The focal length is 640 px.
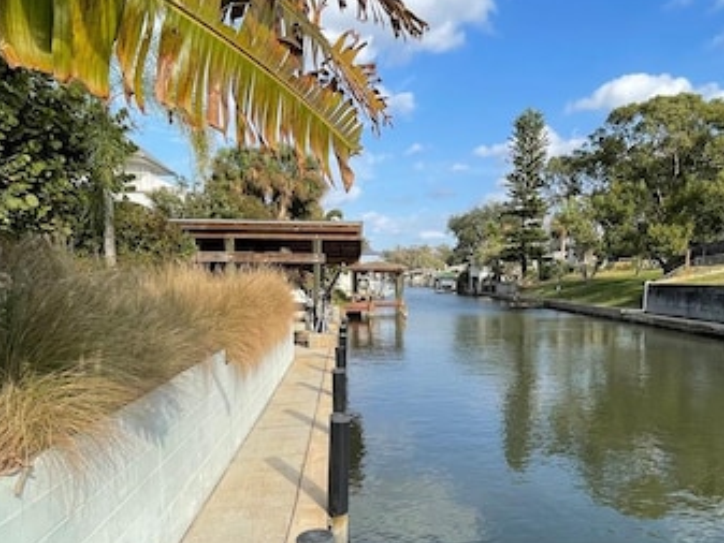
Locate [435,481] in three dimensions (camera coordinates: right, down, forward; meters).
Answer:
(0.98, 2.80, 8.13)

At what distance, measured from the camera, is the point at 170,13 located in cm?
260

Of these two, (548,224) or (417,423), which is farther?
(548,224)

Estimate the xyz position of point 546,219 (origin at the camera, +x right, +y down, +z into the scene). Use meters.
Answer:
(17.31, -4.54, 59.28)

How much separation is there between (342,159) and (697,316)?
29.0 m

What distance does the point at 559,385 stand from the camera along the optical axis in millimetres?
15176

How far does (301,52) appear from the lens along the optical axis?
2962mm

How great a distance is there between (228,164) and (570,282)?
101 feet

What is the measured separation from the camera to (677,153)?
1469 inches

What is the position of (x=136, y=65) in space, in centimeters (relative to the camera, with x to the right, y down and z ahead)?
(-79, -71, 251)

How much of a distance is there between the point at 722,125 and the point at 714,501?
34168 mm

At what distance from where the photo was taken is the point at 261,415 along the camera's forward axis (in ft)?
29.5

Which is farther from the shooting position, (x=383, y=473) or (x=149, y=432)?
(x=383, y=473)

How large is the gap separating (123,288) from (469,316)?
112 ft

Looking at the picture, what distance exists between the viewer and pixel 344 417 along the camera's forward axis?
5.57 m

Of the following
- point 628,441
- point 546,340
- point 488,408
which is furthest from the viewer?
point 546,340

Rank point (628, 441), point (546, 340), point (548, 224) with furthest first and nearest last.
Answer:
point (548, 224)
point (546, 340)
point (628, 441)

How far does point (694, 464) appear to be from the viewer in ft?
28.1

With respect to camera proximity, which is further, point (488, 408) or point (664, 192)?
point (664, 192)

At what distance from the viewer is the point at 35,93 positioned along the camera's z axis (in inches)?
273

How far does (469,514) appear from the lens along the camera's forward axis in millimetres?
6964

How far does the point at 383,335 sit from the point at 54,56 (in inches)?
1033

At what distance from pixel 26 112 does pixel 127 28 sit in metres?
5.08
